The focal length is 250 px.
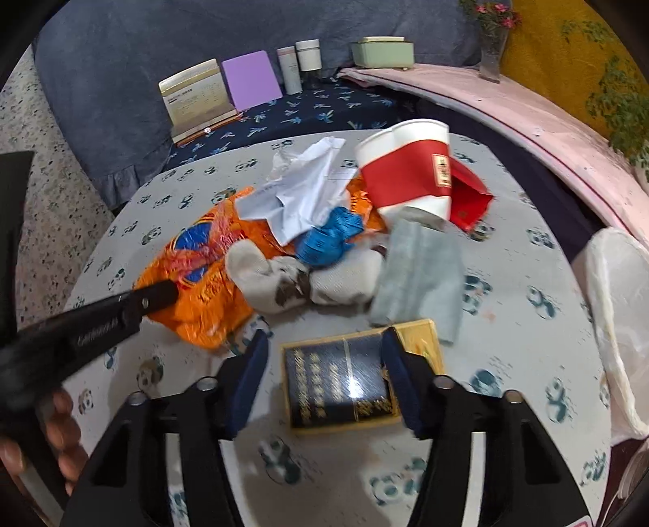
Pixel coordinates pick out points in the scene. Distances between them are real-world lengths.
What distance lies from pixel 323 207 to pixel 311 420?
0.460 ft

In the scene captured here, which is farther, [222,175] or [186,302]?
[222,175]

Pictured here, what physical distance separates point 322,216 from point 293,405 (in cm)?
12.5

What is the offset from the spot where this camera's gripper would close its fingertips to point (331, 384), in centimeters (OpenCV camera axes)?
(0.2, 2.7, 0.4)

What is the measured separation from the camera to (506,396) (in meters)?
0.062

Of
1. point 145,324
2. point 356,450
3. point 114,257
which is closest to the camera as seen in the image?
point 356,450

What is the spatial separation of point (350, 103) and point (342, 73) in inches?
11.46

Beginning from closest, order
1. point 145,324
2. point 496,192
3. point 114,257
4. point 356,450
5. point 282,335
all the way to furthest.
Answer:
point 356,450 → point 282,335 → point 145,324 → point 496,192 → point 114,257

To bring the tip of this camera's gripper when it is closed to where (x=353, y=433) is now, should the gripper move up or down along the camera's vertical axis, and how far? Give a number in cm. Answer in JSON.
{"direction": "down", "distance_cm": 5.8}

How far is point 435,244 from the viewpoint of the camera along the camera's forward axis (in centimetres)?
16.4

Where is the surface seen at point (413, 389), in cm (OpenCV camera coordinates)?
(3.0, 4.0, 7.6)

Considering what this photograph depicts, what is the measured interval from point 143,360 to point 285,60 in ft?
3.020

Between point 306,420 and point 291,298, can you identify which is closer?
point 306,420

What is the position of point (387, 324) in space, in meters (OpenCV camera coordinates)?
(0.039, 0.034, 0.157)

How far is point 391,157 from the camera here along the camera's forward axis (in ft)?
0.617

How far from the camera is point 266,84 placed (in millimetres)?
655

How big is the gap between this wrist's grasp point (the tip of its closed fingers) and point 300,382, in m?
0.032

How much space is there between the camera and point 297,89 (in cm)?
71.5

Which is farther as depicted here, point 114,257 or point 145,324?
point 114,257

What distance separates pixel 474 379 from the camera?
12.9cm

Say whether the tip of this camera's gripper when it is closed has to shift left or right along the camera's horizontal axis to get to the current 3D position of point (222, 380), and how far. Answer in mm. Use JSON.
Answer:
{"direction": "left", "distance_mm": 38}

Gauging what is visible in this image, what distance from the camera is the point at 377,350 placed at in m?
0.138

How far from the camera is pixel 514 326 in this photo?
0.142 m

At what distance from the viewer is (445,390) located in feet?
0.231

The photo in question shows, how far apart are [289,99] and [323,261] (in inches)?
30.13

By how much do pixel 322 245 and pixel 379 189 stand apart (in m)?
0.087

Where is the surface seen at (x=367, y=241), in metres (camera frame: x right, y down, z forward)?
(0.030, -0.023, 0.180)
